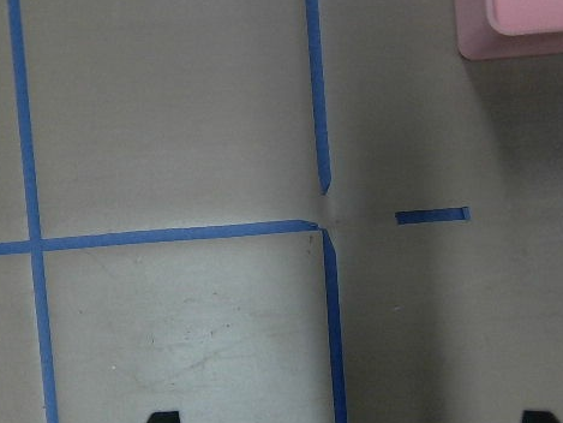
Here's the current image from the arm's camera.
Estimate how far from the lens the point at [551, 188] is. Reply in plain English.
I'd say 44.4 cm.
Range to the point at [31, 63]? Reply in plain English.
Roughly 46.5 cm.
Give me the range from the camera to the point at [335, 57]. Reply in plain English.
It's about 45.1 cm away.
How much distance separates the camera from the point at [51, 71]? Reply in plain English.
46.4 cm.
